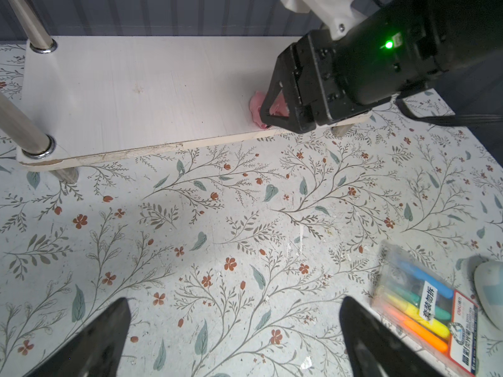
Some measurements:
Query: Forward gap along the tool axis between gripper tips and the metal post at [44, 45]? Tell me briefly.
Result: About 10.7 inches along the axis.
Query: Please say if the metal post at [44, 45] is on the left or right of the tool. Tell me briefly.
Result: Looks like left.
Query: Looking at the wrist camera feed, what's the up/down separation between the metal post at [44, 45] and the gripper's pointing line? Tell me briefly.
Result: 4.8 inches up.
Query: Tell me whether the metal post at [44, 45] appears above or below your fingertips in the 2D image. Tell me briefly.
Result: The metal post at [44, 45] appears above the fingertips in the 2D image.
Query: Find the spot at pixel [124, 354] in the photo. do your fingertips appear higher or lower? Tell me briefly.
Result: In the photo, the fingertips appear higher than the spot at pixel [124, 354].
